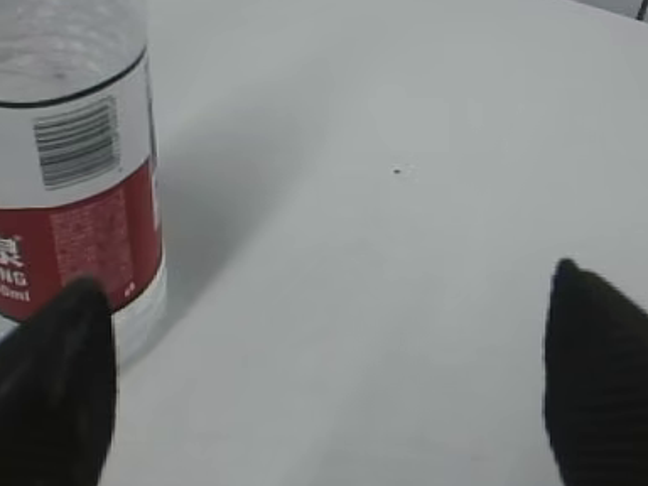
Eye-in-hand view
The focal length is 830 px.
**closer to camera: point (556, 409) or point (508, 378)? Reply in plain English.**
Point (556, 409) is the nearer one.

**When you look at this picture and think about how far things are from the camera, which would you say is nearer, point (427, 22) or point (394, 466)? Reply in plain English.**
The closer one is point (394, 466).

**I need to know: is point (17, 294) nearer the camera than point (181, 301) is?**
Yes

